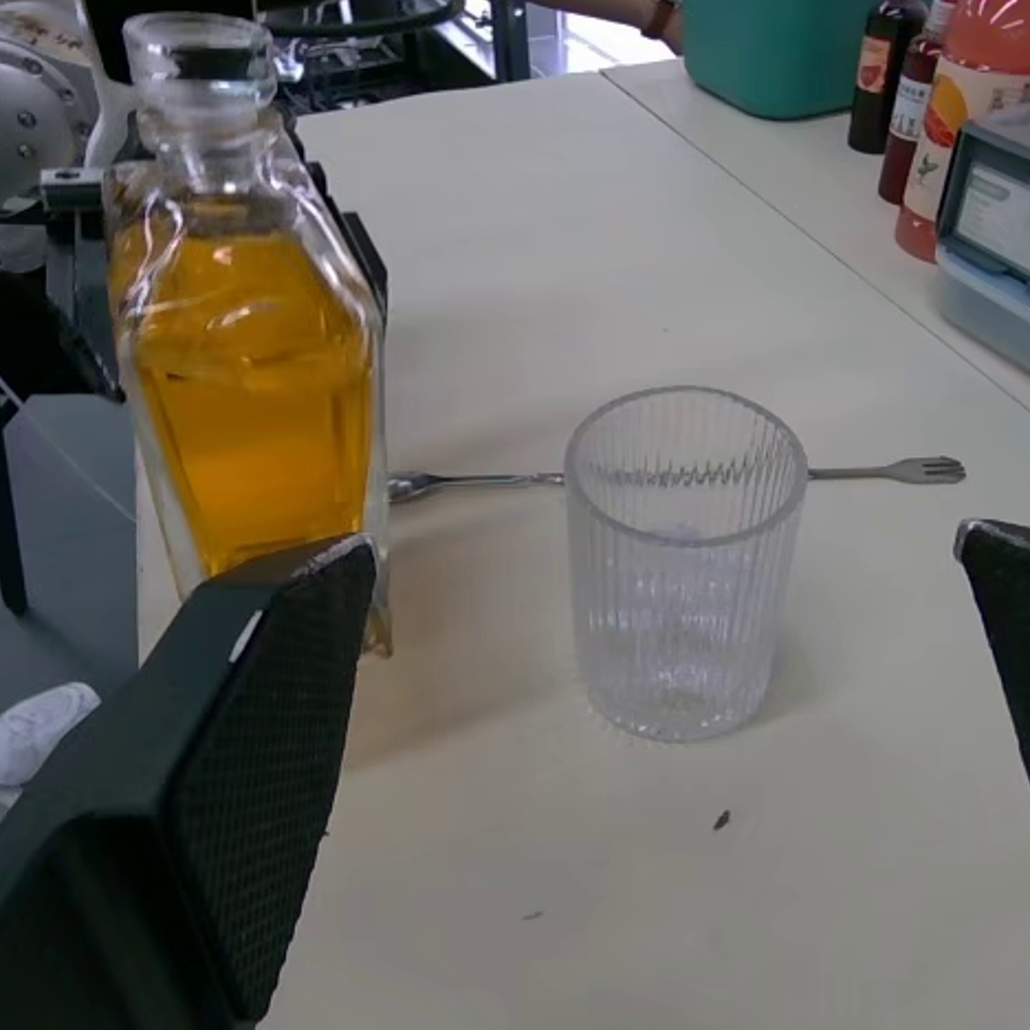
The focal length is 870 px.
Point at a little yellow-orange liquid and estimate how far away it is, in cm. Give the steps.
Pixel: (251, 359)
Opposite edges: (151, 419), (370, 352)
Apparent span = √((370 - 151)² + (419 - 352)²) = 229 px
Actual span ≈ 5.1 cm
Distance from the camera = focal length × actual span / apparent span = 870 × 5.1 / 229 = 19.4 cm
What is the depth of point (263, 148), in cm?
20.4
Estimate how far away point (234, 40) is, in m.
0.20
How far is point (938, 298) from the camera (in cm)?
45.5
